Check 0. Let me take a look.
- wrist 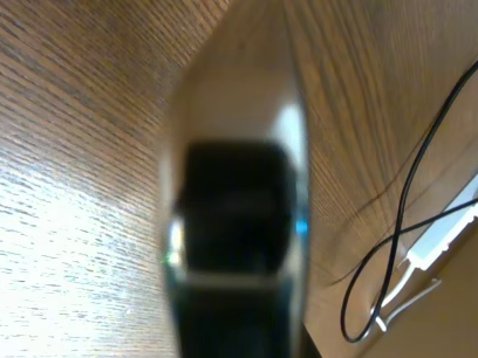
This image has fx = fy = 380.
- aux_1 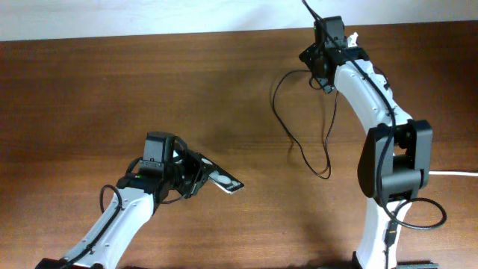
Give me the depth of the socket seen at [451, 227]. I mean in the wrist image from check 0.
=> 48.6 cm.
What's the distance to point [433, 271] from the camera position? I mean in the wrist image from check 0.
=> 76.6 cm.
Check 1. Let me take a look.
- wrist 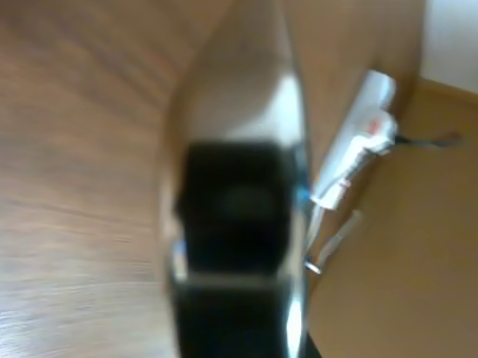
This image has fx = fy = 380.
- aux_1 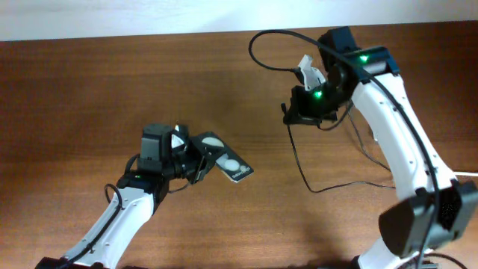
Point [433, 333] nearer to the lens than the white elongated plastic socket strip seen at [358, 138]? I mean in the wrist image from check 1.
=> No.
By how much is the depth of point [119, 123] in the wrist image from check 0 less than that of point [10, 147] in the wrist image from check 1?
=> 2.9 cm.
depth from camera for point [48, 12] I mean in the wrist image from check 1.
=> 15.1 cm.
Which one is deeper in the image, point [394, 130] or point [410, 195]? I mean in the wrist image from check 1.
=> Point [410, 195].
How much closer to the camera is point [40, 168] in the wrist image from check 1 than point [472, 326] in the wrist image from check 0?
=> 57.3 cm.
